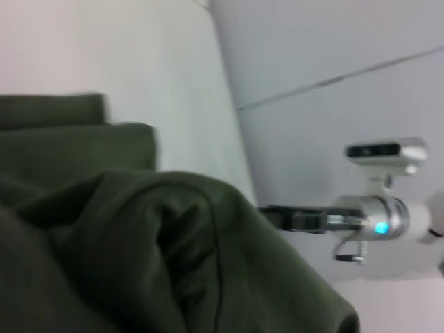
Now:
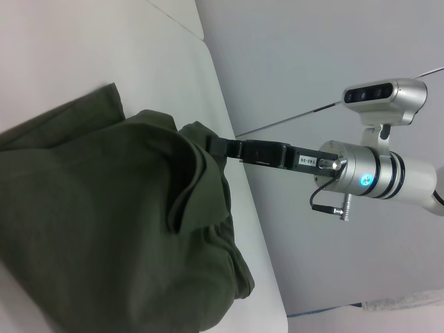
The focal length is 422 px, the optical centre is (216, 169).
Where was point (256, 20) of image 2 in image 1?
out of view
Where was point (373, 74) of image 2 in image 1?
[373, 45]
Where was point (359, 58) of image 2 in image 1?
[359, 27]
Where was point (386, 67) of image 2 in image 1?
[387, 37]
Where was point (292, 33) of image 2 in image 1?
out of view
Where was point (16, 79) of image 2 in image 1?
out of view
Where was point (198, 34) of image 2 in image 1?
out of view
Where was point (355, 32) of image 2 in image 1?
out of view
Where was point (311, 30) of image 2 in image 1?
out of view
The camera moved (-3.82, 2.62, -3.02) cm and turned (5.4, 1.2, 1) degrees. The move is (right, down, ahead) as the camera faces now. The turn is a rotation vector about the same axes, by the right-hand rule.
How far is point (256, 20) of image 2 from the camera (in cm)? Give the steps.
Match in image 1: out of view, so can't triangulate
Depth ≈ 83.4 cm
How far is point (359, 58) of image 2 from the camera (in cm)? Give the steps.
Match in image 1: (359, 27)
Lens distortion: small
With the camera's turn undone = (359, 27) rotated by (-5.4, -1.2, -1) degrees = (343, 69)
Disparity in x = 343 − 359 = -16 px
Pixels from centre = 343 − 216 = 127 px
Depth = (focal length × move right − pixels from centre × move ahead) / disparity = (422 × (-3.82) − 127 × (-3.02)) / (-16) = (-1612.04 − (-383.54)) / (-16) = -1228.5 / (-16) = 76.8 cm
